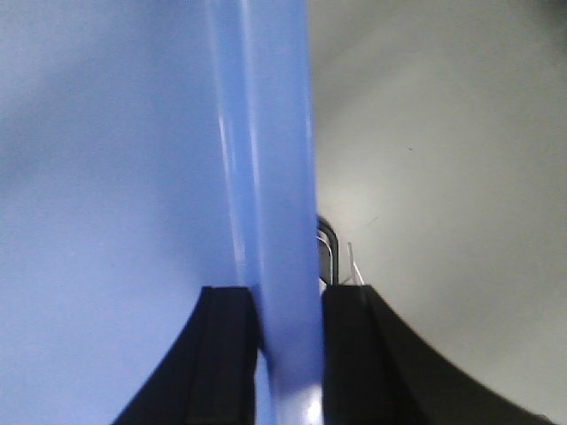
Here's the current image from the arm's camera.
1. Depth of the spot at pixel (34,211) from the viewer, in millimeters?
149mm.
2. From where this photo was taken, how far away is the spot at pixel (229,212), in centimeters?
15.6cm or so.
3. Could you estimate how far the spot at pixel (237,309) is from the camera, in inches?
About 3.8in.
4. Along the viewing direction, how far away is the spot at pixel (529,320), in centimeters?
95.7cm, roughly.
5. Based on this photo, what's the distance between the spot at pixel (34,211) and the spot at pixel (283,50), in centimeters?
Roughly 10.5cm in a straight line.
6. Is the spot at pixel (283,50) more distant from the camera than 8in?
No.
